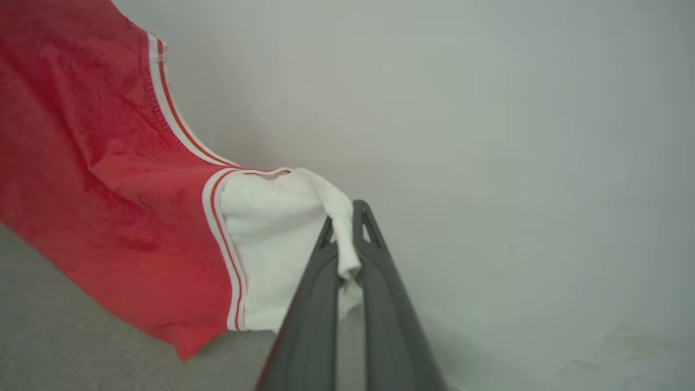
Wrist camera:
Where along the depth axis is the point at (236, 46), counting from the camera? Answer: 10.9 inches
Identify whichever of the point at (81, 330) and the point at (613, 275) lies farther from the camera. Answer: the point at (613, 275)
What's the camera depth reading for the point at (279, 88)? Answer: 11.4 inches
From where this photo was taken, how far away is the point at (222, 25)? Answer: 10.6 inches
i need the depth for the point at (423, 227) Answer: 13.1 inches
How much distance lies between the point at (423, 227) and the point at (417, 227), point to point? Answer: 0.3 inches
